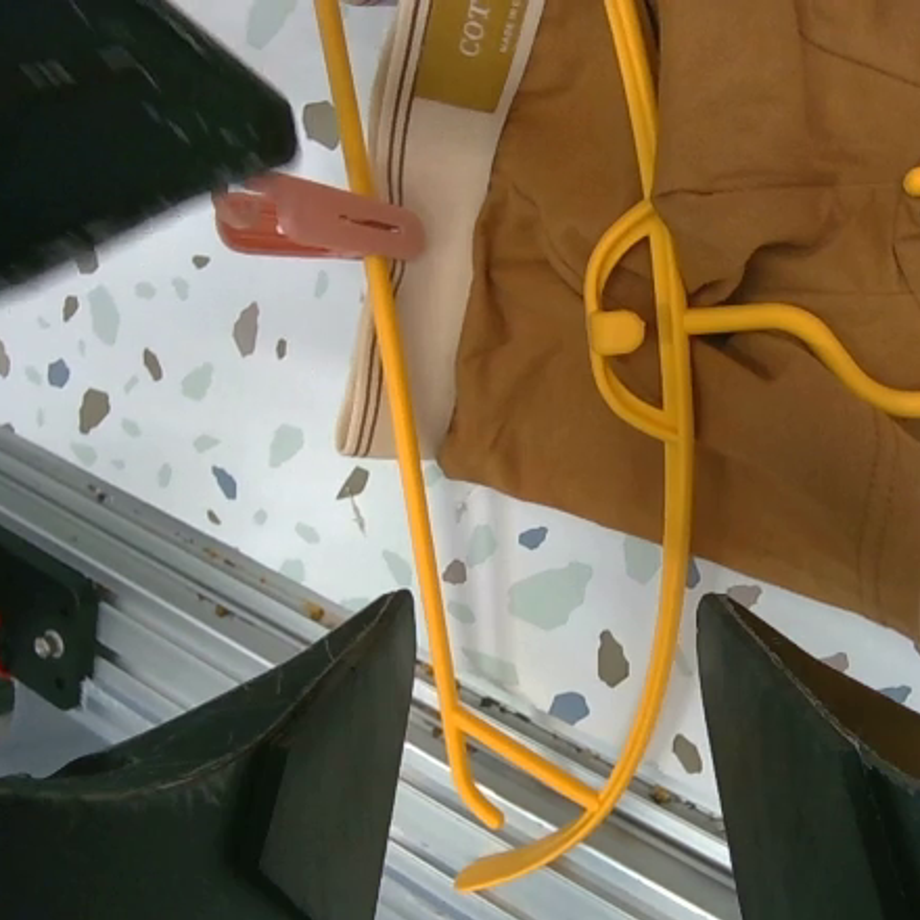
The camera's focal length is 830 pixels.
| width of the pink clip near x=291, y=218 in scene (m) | 0.017 |
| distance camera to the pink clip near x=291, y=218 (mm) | 193 |
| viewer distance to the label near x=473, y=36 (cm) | 21.3 |
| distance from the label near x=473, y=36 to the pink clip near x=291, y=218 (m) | 0.071 |
